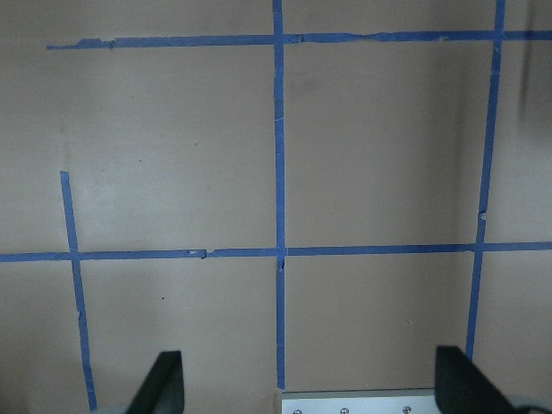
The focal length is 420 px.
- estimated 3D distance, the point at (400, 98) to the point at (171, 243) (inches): 12.3
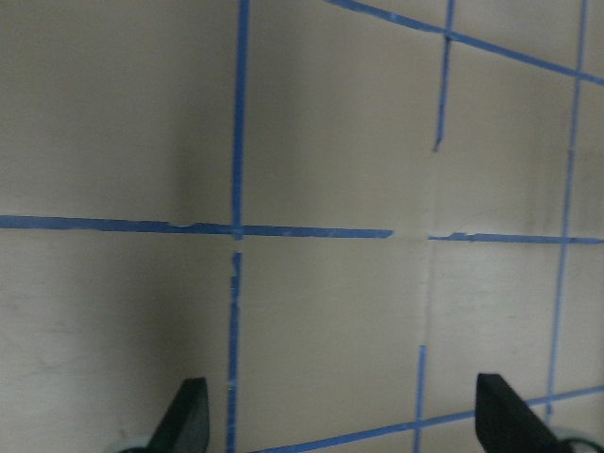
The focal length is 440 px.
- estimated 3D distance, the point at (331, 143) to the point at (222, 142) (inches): 4.3
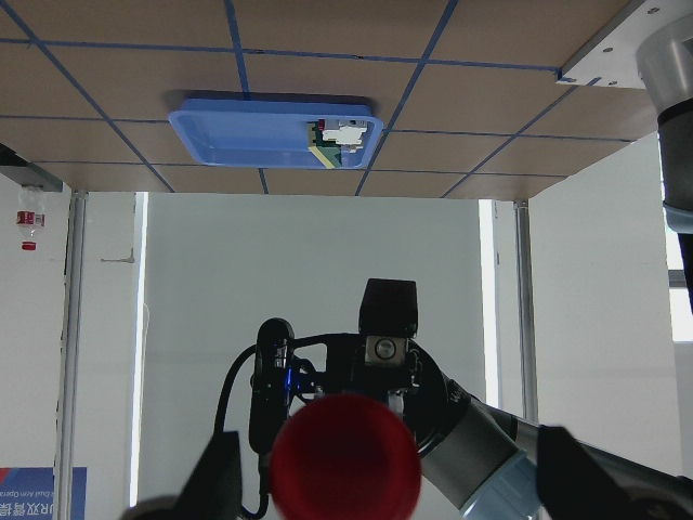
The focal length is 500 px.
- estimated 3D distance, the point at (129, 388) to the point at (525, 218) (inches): 74.1
